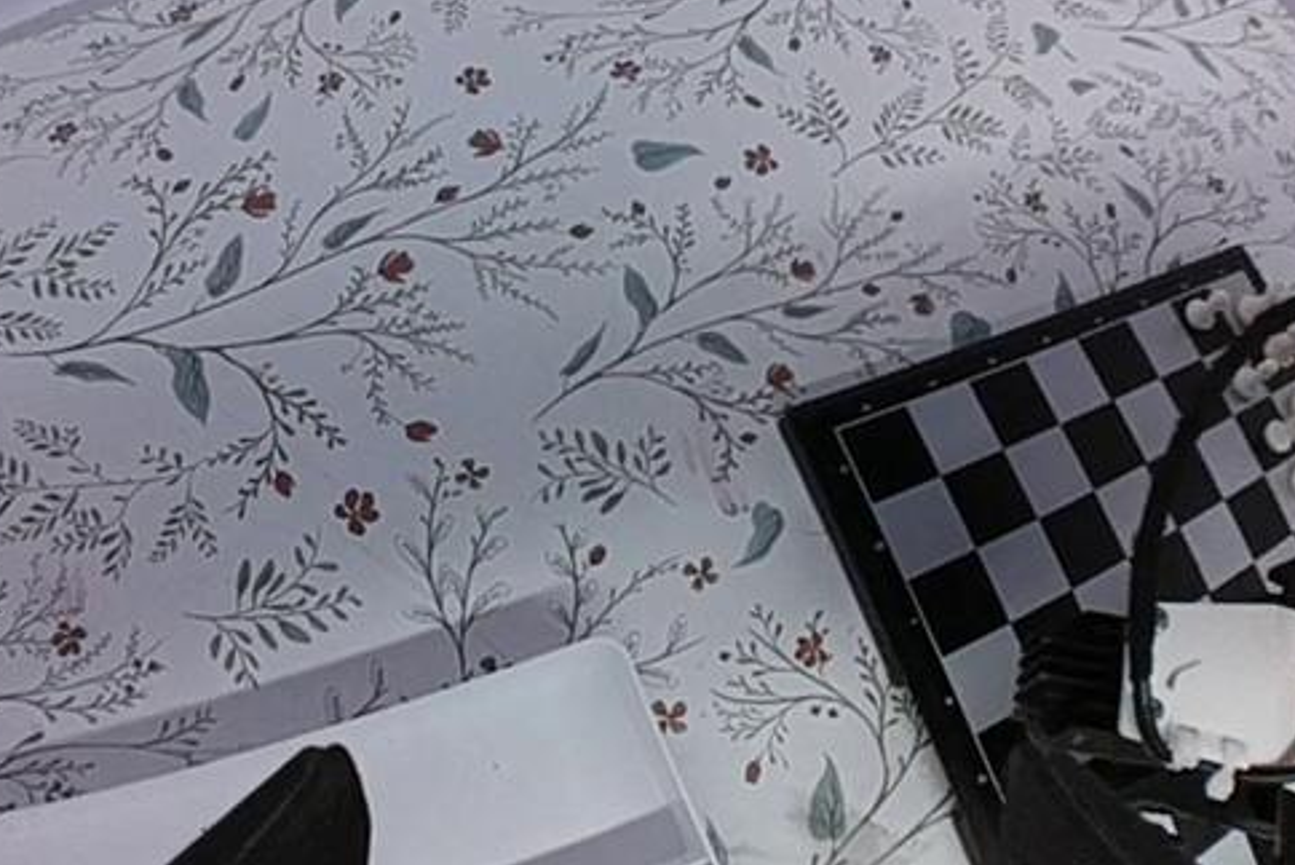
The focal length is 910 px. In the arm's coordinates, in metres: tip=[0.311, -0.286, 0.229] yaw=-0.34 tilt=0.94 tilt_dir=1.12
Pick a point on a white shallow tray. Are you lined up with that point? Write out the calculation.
White shallow tray: at (531, 807)
Where the gripper would land, going straight down: (583, 790)
Gap right in the picture ≈ -0.018 m
Gap up in the picture ≈ -0.007 m
Picture right, in the arm's axes = (cos(yaw), sin(yaw)) = (cos(-0.34), sin(-0.34)) = (0.943, -0.333)
Picture up, in the arm's axes = (-sin(yaw), cos(yaw)) = (0.333, 0.943)
Move = gap right * picture right + gap up * picture up = -0.018 * (0.943, -0.333) + (-0.007) * (0.333, 0.943) = (-0.019, -0.001) m
Target = tip + move = (0.311, -0.286) + (-0.019, -0.001) = (0.292, -0.287) m
Length of the move = sqrt((-0.019)^2 + (-0.001)^2) = 0.019 m
Lined up (within 0.02 m)? 0.019 < 0.02, so yes
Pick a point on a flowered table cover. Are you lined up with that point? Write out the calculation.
Flowered table cover: at (333, 320)
Where the gripper would land, going straight down: (583, 790)
Gap right in the picture ≈ -0.109 m
Gap up in the picture ≈ 0.174 m
Picture right, in the arm's axes = (cos(yaw), sin(yaw)) = (cos(-0.34), sin(-0.34)) = (0.943, -0.333)
Picture up, in the arm's axes = (-sin(yaw), cos(yaw)) = (0.333, 0.943)
Move = gap right * picture right + gap up * picture up = -0.109 * (0.943, -0.333) + 0.174 * (0.333, 0.943) = (-0.045, 0.200) m
Target = tip + move = (0.311, -0.286) + (-0.045, 0.200) = (0.266, -0.086) m
Length of the move = sqrt((-0.045)^2 + 0.200^2) = 0.205 m
Lined up (within 0.02 m)? 0.205 >= 0.02, so no
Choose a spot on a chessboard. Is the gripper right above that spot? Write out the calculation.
Chessboard: at (975, 475)
Where the gripper would land, going straight down: (583, 790)
Gap right in the picture ≈ 0.147 m
Gap up in the picture ≈ 0.117 m
Picture right, in the arm's axes = (cos(yaw), sin(yaw)) = (cos(-0.34), sin(-0.34)) = (0.943, -0.333)
Picture up, in the arm's axes = (-sin(yaw), cos(yaw)) = (0.333, 0.943)
Move = gap right * picture right + gap up * picture up = 0.147 * (0.943, -0.333) + 0.117 * (0.333, 0.943) = (0.178, 0.061) m
Target = tip + move = (0.311, -0.286) + (0.178, 0.061) = (0.489, -0.225) m
Length of the move = sqrt(0.178^2 + 0.061^2) = 0.188 m
Lined up (within 0.02 m)? 0.188 >= 0.02, so no
